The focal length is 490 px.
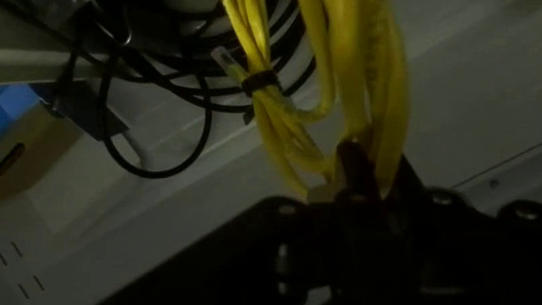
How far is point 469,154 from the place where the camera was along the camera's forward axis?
1.449ft

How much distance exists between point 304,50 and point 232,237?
32.4 cm

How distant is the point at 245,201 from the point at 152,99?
0.421 ft

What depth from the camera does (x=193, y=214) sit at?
482mm

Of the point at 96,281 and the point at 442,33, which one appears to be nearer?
the point at 442,33

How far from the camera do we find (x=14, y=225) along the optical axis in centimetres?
49.6

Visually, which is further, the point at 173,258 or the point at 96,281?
the point at 96,281

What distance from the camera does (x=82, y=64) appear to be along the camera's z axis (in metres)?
0.337

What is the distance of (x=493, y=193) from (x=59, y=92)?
1.218ft

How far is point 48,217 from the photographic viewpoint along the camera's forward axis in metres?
0.491

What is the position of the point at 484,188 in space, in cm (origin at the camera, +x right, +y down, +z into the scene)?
(19.2, 3.3, 44.7)

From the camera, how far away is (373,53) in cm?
14.1

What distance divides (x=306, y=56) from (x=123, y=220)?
0.241m

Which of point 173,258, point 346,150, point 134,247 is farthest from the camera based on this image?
point 134,247

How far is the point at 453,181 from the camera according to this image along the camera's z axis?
17.64 inches

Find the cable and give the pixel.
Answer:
(349, 27)

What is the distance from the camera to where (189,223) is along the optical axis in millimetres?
484

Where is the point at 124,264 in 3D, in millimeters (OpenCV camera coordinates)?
(-149, 114, 502)
